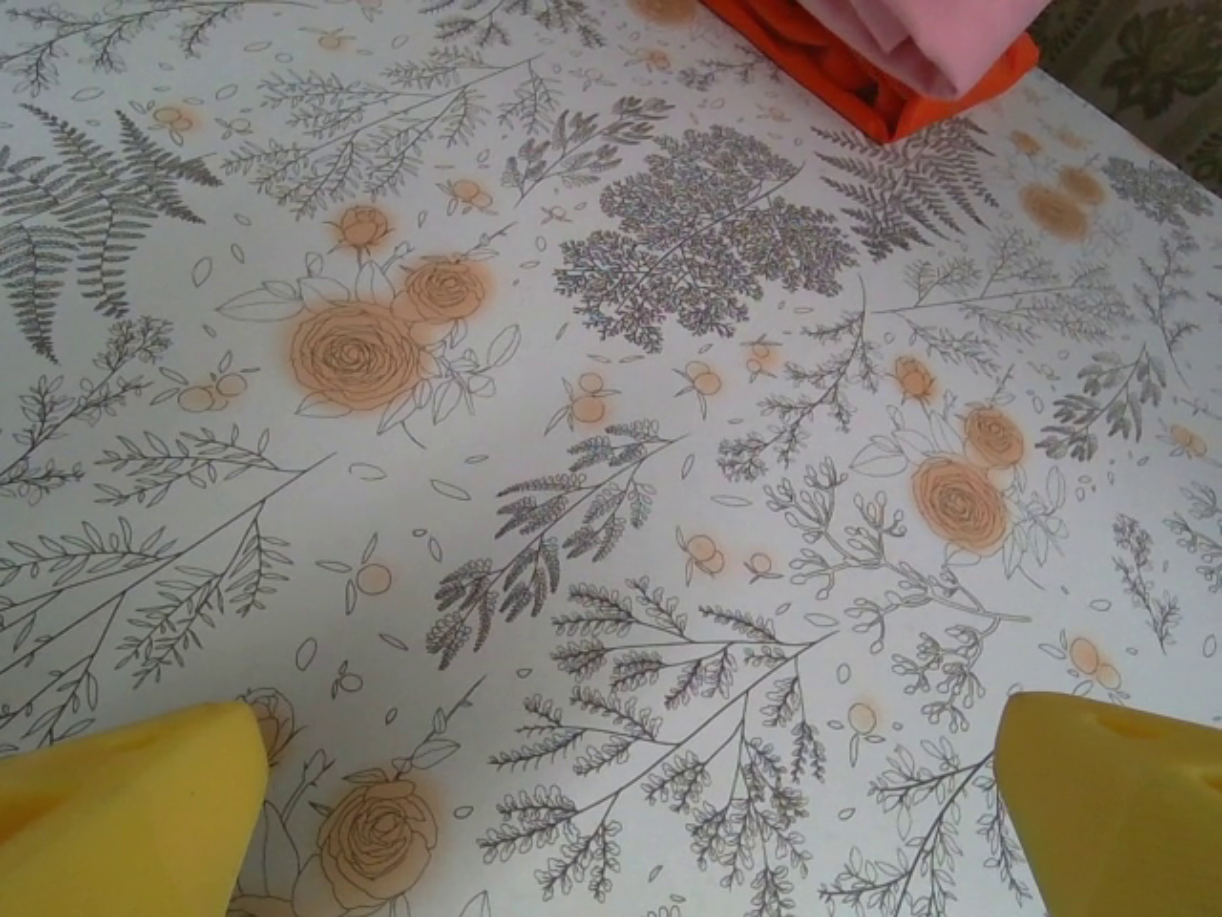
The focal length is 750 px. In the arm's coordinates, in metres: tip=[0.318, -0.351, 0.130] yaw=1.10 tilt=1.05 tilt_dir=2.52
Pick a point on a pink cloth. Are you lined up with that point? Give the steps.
Pink cloth: at (936, 46)
Spot straight below the gripper: (517, 835)
Error right in the picture ≈ 0.145 m
Error up in the picture ≈ 0.288 m
Picture right, in the arm's axes = (cos(yaw), sin(yaw)) = (cos(1.10), sin(1.10)) = (0.454, 0.891)
Picture up, in the arm's axes = (-sin(yaw), cos(yaw)) = (-0.891, 0.454)
Move = error right · picture right + error up · picture up = 0.145 · (0.454, 0.891) + 0.288 · (-0.891, 0.454) = (-0.191, 0.260) m
New position = tip + move = (0.318, -0.351) + (-0.191, 0.260) = (0.127, -0.091) m
Distance to move = √((-0.191)² + 0.260²) = 0.323 m
Lined up (within 0.02 m)? 0.323 ≥ 0.02, so no
